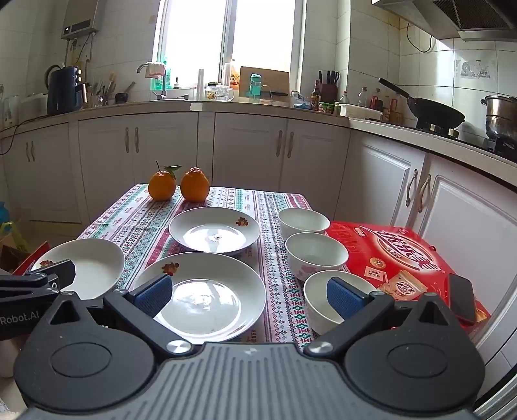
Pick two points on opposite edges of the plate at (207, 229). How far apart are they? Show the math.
Actual span ≈ 18.2 cm
Opposite edges: (169, 225), (259, 234)
Apparent span = √((259 - 169)² + (234 - 225)²) = 90 px
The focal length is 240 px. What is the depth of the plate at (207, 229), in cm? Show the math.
Depth = focal length × actual span / apparent span = 240 × 18.2 / 90 = 48.5 cm
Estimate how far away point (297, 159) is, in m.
1.281
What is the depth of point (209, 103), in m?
1.085
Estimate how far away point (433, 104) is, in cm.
70.1
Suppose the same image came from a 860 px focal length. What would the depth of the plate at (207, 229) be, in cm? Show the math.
Depth = focal length × actual span / apparent span = 860 × 18.2 / 90 = 173.9 cm
